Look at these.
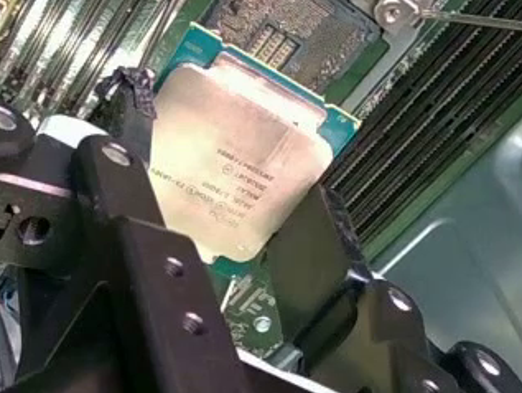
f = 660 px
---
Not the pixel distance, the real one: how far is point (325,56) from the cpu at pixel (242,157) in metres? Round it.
0.09 m

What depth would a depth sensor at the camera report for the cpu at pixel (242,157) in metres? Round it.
0.15 m

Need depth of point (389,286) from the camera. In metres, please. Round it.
0.13 m

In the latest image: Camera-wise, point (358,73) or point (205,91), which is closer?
point (205,91)

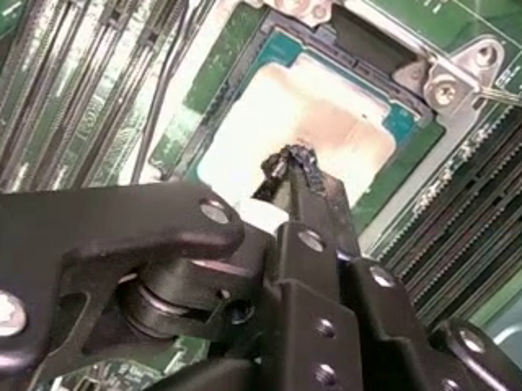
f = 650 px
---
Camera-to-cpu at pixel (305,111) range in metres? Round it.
0.17 m

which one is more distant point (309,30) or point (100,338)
point (309,30)

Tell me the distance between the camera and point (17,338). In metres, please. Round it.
0.07 m

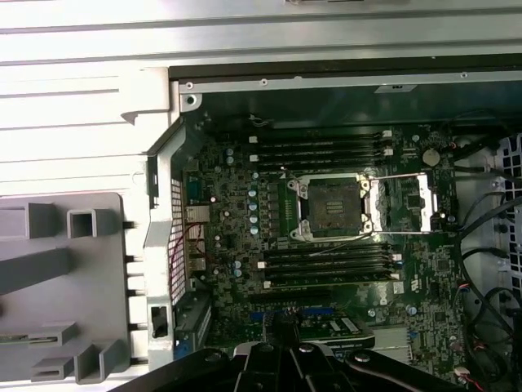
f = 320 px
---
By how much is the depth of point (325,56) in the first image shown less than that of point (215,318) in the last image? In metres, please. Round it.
0.13 m

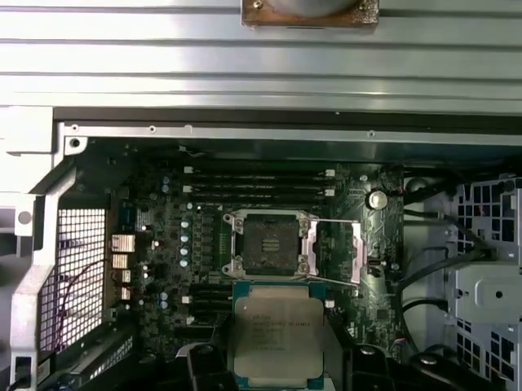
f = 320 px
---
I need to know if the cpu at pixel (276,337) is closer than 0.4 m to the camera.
yes

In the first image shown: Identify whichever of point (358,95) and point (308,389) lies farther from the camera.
point (358,95)

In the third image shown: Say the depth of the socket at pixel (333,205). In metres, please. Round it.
0.36 m

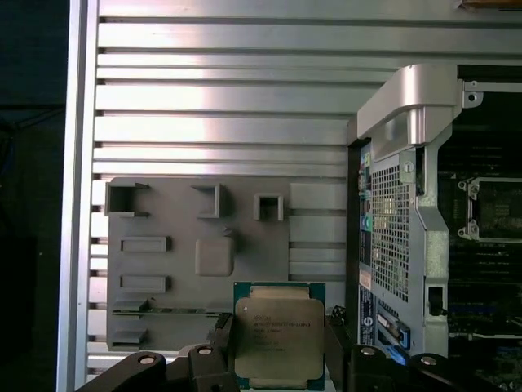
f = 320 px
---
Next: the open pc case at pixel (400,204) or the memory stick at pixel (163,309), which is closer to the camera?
the open pc case

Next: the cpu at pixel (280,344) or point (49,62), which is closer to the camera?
the cpu at pixel (280,344)

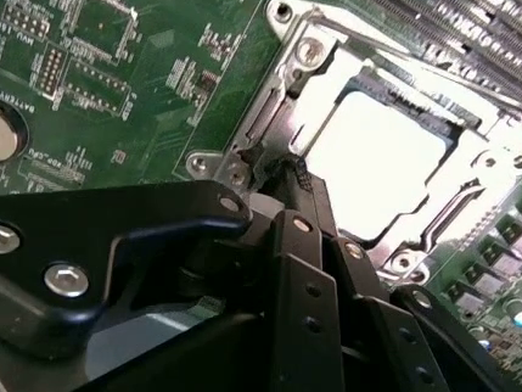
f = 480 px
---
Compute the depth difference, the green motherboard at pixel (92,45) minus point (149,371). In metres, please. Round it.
0.08 m

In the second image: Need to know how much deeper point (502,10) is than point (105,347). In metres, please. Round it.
0.06 m

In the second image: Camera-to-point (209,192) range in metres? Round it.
0.12 m

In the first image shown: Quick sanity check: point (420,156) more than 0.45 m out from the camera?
no

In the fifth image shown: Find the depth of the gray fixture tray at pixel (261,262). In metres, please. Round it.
0.39 m

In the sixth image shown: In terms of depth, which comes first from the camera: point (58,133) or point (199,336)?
point (199,336)

